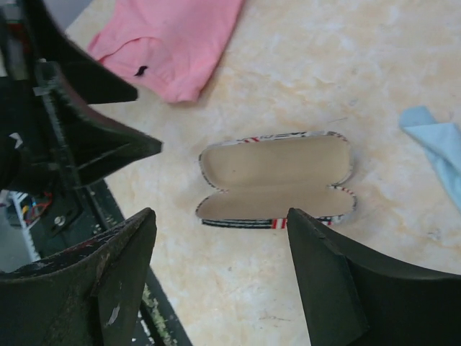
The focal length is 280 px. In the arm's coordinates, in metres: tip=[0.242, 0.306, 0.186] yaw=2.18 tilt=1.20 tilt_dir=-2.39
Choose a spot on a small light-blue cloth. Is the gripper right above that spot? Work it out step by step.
Small light-blue cloth: at (439, 140)
Going straight down, the gripper lands at: (282, 238)
Error right in the picture: about 0.152 m
Error up in the picture: about 0.080 m
Picture right, in the arm's axes = (cos(yaw), sin(yaw)) = (cos(2.18), sin(2.18)) = (-0.572, 0.820)
Picture up, in the arm's axes = (-sin(yaw), cos(yaw)) = (-0.820, -0.572)
Move = error right * picture right + error up * picture up = 0.152 * (-0.572, 0.820) + 0.080 * (-0.820, -0.572) = (-0.153, 0.079) m
Goal = tip + move = (0.242, 0.306) + (-0.153, 0.079) = (0.089, 0.385) m
Distance to move = sqrt((-0.153)^2 + 0.079^2) = 0.172 m
Lined up (within 0.02 m)? 0.172 >= 0.02, so no
